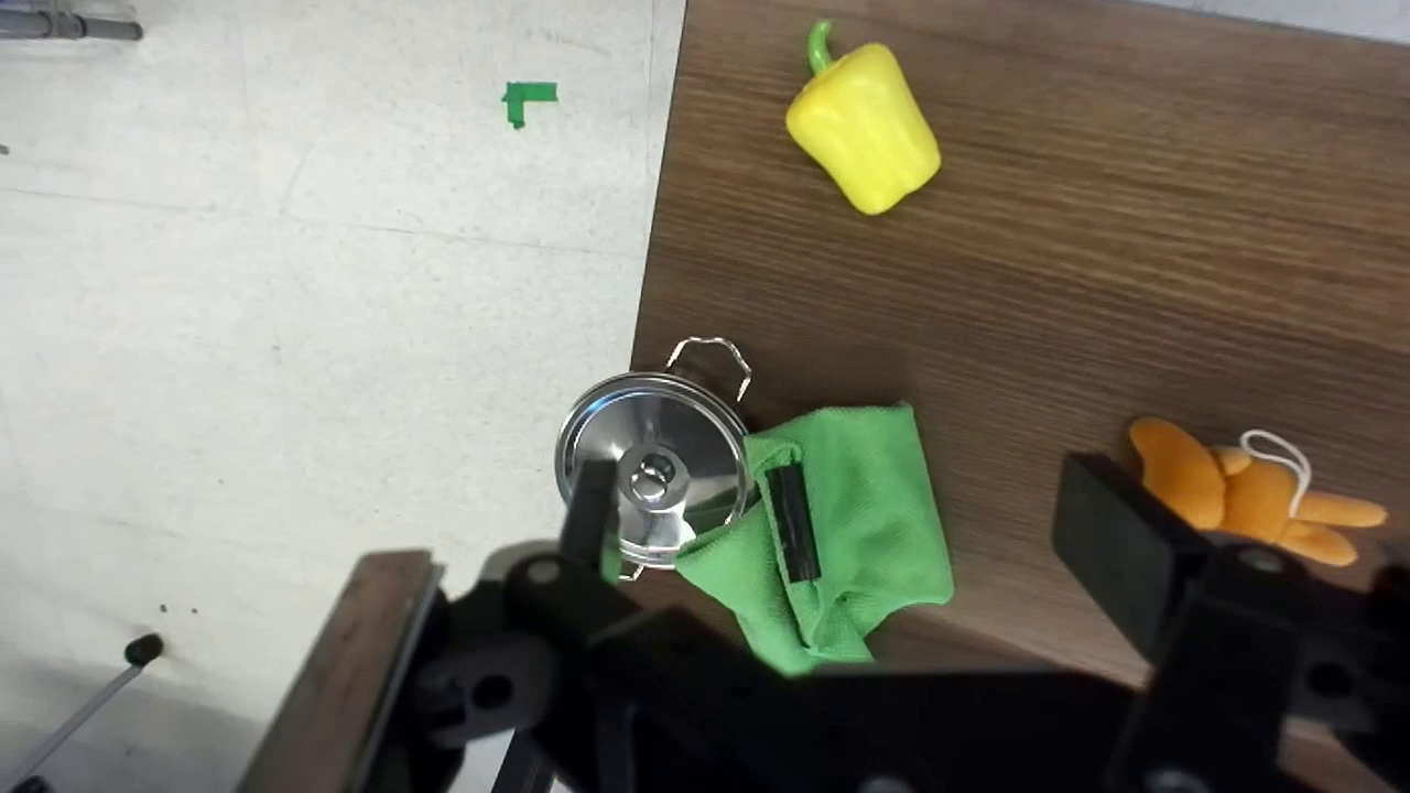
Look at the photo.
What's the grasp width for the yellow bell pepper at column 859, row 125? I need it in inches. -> Just about 1.8 inches.
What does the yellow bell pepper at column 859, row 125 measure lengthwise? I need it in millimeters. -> I'd put the yellow bell pepper at column 859, row 125 at 72 millimeters.
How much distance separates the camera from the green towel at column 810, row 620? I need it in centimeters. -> 38.6 centimeters.
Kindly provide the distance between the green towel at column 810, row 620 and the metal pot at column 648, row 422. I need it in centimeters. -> That's roughly 12.3 centimeters.
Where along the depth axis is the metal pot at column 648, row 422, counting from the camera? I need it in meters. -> Roughly 0.393 meters from the viewpoint.
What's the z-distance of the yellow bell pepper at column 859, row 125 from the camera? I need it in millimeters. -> Around 317 millimeters.
